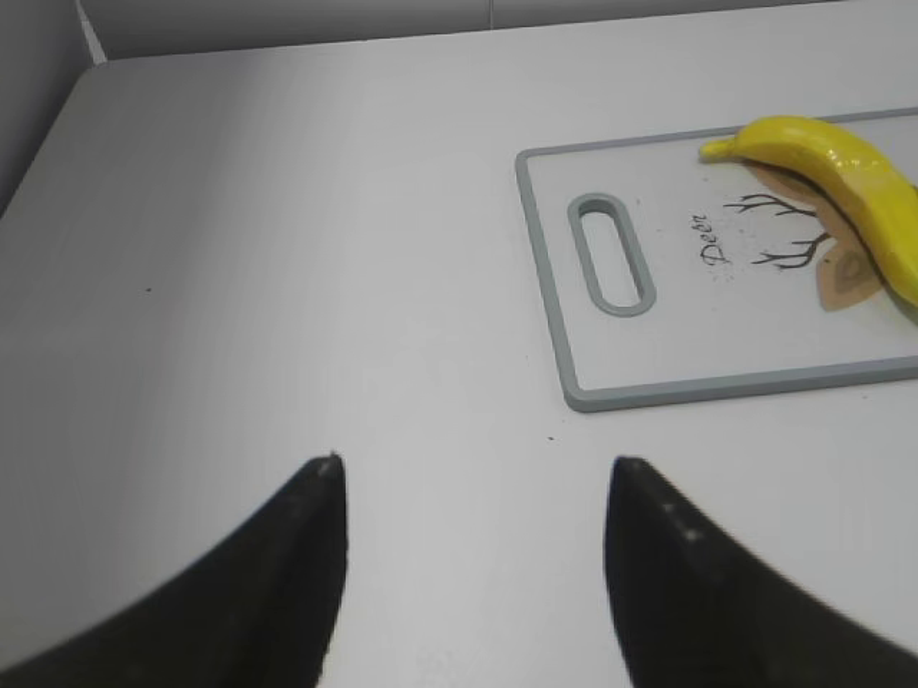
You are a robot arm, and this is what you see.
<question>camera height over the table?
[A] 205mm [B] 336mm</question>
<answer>B</answer>
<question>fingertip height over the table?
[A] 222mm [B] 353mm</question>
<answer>A</answer>
